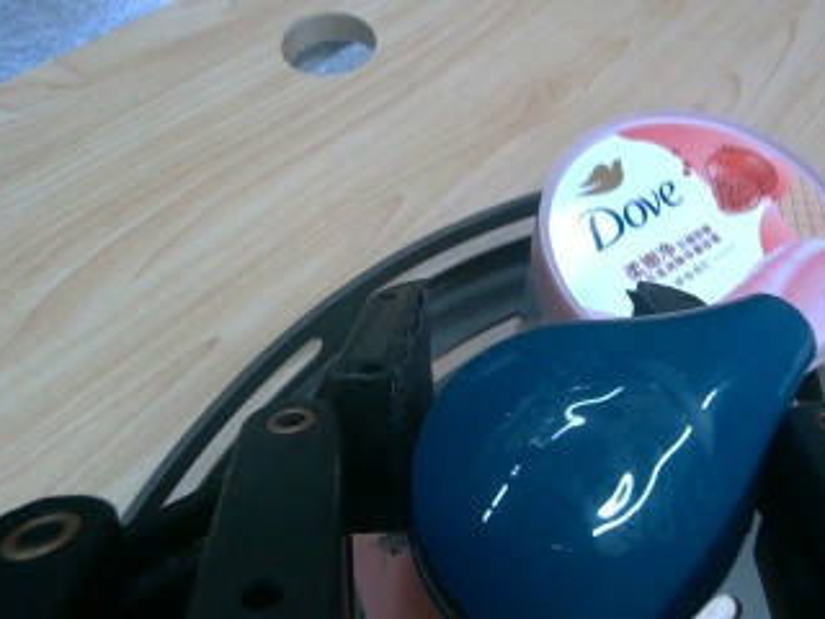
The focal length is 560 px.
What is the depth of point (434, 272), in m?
0.224
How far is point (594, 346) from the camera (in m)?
0.080
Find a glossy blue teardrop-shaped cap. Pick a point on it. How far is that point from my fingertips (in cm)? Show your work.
Where the fingertips would meet: at (527, 346), depth ≈ 11.4 cm
Glossy blue teardrop-shaped cap: at (594, 434), depth ≈ 7.2 cm
Ahead = object depth - fingertip depth = 7.2 - 11.4 = -4.2 cm
Right of the fingertips ≈ 0.5 cm
Down from the fingertips ≈ 0.9 cm
Distance = sqrt(ahead^2 + right^2 + down^2) = sqrt((-4.2)^2 + 0.5^2 + 0.9^2) = 4.3 cm
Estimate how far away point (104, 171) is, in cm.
25.3
